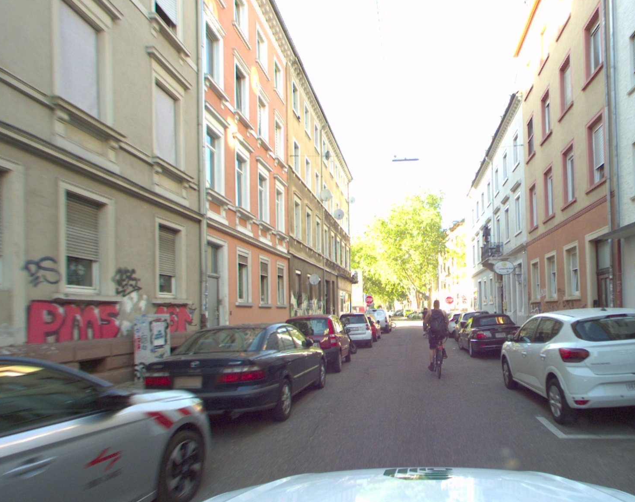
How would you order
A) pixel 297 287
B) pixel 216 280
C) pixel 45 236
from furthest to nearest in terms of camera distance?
pixel 297 287 > pixel 216 280 > pixel 45 236

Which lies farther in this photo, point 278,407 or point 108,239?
point 108,239

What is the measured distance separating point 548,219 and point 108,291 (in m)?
15.0

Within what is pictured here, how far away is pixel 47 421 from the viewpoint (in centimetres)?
271

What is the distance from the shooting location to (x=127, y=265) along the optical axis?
10285 mm

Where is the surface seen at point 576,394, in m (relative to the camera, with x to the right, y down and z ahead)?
(3.22, 1.74, 4.55)

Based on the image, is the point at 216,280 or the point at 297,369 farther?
the point at 216,280

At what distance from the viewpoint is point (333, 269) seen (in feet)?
110

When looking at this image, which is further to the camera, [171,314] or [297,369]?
[171,314]

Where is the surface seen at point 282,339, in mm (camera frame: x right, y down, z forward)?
(-492, 1369, 6736)

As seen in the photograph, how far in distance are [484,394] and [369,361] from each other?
585 centimetres

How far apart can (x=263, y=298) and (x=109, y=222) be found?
9677mm

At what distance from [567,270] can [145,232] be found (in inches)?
524

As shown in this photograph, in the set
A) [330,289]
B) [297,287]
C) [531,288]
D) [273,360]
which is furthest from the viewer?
[330,289]

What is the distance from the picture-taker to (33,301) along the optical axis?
795cm

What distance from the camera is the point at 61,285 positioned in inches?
335

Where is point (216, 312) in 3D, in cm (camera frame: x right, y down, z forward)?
(-308, 201, 1453)

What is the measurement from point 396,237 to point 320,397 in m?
61.4

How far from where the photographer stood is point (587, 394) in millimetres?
4466

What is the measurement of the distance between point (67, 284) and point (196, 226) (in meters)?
4.82

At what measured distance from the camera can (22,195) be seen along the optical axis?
803 centimetres

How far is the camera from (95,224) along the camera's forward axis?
32.0 feet

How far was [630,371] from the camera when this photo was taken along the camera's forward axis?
173 inches
